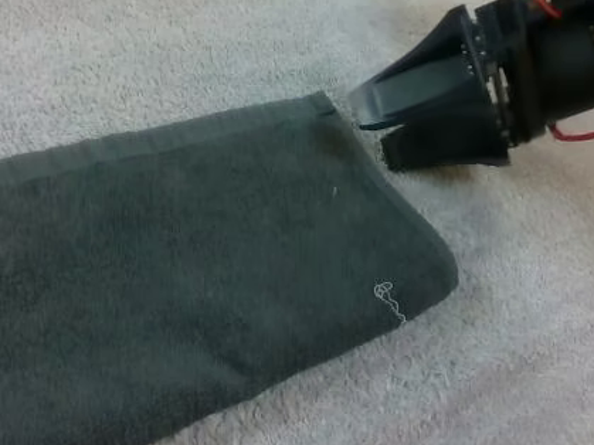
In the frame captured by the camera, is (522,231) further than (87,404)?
Yes

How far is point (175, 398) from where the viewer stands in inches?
14.42

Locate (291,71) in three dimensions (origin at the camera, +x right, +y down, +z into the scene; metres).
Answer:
(-0.003, -0.085, 0.494)

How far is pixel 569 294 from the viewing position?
1.714 feet

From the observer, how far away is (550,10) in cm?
40.0

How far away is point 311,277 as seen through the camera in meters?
0.431

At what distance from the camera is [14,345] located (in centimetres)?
34.6

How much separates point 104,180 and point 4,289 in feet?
0.231

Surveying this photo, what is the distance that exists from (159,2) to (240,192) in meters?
0.116

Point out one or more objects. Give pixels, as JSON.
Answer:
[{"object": "small white thread", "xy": [390, 301]}]

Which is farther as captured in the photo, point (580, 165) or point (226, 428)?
point (580, 165)

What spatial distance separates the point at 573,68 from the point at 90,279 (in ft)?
0.773

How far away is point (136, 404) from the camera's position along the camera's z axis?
357mm

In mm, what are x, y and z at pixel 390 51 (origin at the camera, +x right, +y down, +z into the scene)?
(59, -108, 546)

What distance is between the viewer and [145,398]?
360mm

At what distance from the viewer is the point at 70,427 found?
13.40 inches

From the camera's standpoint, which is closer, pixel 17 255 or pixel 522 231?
pixel 17 255

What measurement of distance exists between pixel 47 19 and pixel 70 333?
16.0 centimetres
